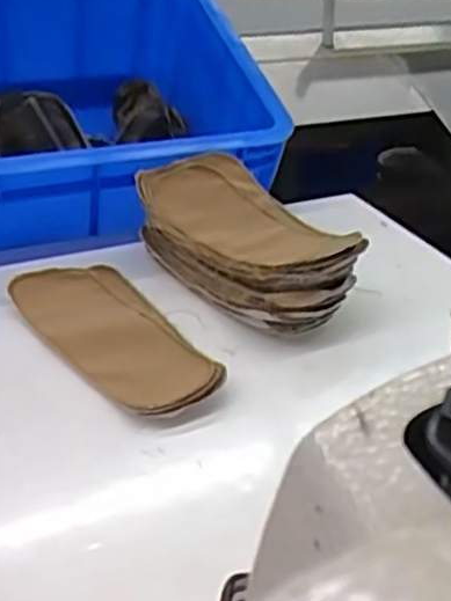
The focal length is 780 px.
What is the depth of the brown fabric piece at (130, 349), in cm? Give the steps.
Edges: (33, 271), (187, 407)
True size ≈ 14.1 cm
Size in pixels = sqrt((187 - 33)^2 + (407 - 271)^2) = 205 px
Depth = focal length * true size / size in pixels = 780 * 14.1 / 205 = 53.6 cm
